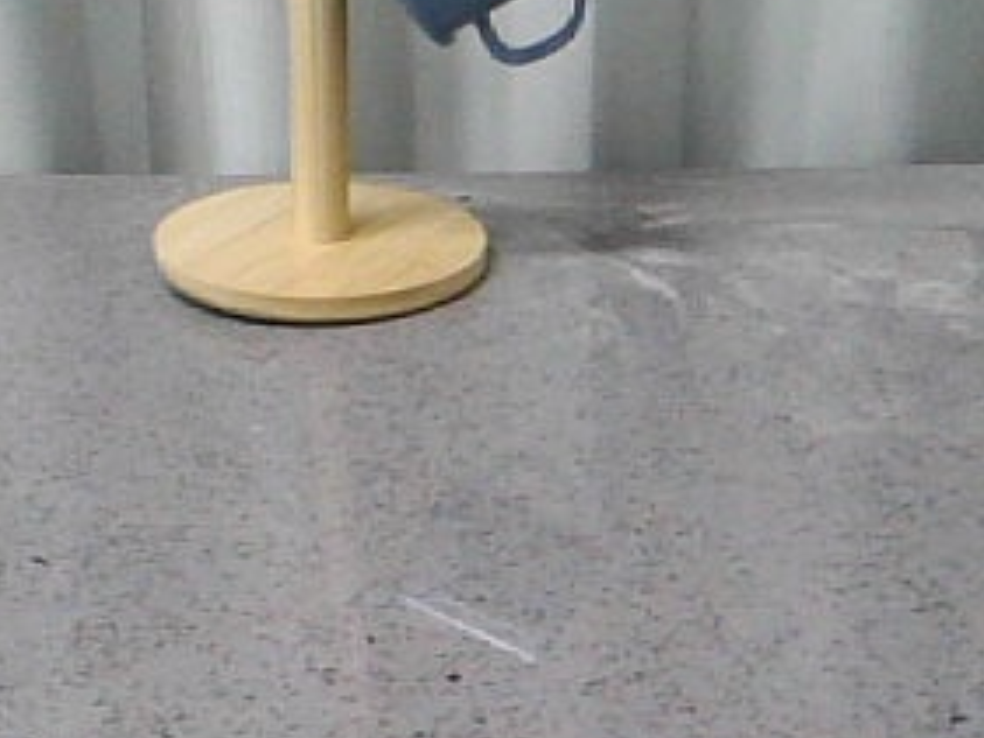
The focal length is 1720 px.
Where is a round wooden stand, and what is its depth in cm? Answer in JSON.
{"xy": [236, 253], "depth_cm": 64.1}
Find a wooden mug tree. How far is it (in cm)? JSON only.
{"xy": [313, 246], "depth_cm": 64.7}
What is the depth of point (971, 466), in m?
0.50
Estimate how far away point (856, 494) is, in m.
0.49
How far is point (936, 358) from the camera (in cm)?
57.7
